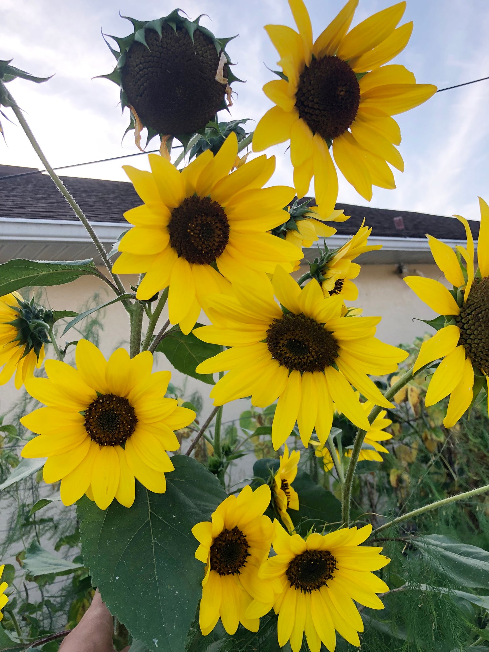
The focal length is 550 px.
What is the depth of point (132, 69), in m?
0.356
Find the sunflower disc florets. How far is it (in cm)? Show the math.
Pixel: (171, 77)
Edges: (159, 18), (184, 144)
Apparent span = √((184 - 159)² + (144 - 18)²) = 128 px
Real span ≈ 8.4 cm
Distance = focal length × real span / apparent span = 550 × 8.4 / 128 = 36.1 cm
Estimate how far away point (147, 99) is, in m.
0.360
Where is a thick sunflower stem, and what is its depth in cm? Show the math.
Pixel: (68, 196)
Edges: (8, 94), (129, 308)
Apparent span = √((129 - 8)² + (308 - 94)²) = 246 px
Real span ≈ 16.9 cm
Distance = focal length × real span / apparent span = 550 × 16.9 / 246 = 37.8 cm
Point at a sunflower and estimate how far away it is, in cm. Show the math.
Pixel: (295, 353)
Edges: (207, 312), (391, 404)
Apparent span = √((391 - 207)² + (404 - 312)²) = 206 px
Real span ≈ 12.7 cm
Distance = focal length × real span / apparent span = 550 × 12.7 / 206 = 33.9 cm
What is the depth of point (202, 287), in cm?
34.7
